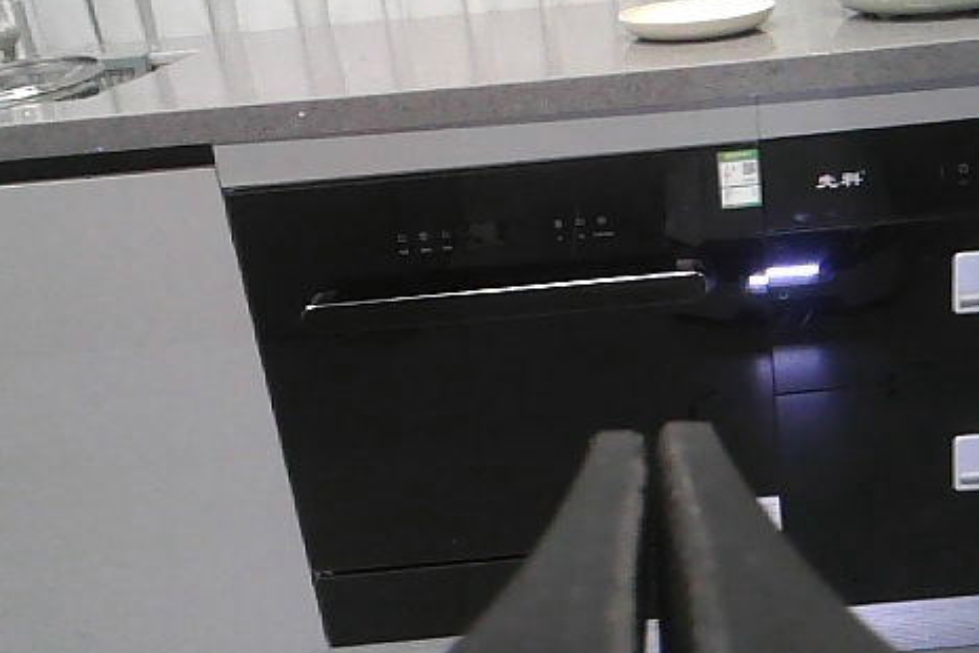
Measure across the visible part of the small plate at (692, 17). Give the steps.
True size ≈ 18.6 cm
Endpoints: (620, 17), (767, 17)
Apparent size = 767 − 620 = 147 px
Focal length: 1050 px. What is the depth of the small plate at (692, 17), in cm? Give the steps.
Distance from the camera = focal length × true size ÷ apparent size = 1050 × 18.6 ÷ 147 = 132.9 cm
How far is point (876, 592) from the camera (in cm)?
134.4
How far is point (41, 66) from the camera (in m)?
1.48
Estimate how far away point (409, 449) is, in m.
1.24
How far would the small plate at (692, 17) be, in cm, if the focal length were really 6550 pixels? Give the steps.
Distance from the camera = focal length × true size ÷ apparent size = 6550 × 18.6 ÷ 147 = 828.8 cm
